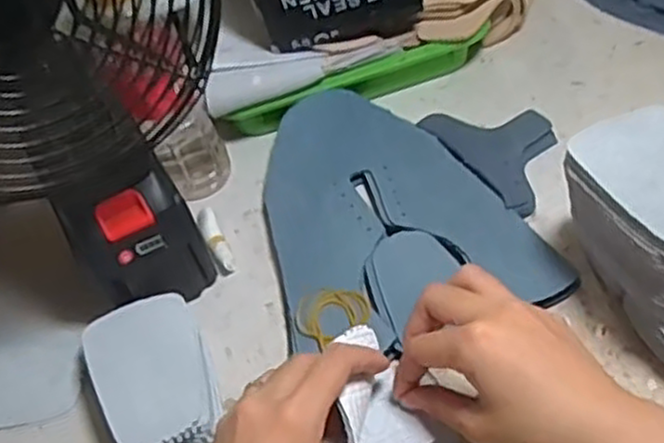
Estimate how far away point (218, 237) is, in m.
0.55
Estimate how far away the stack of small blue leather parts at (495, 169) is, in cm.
57.4
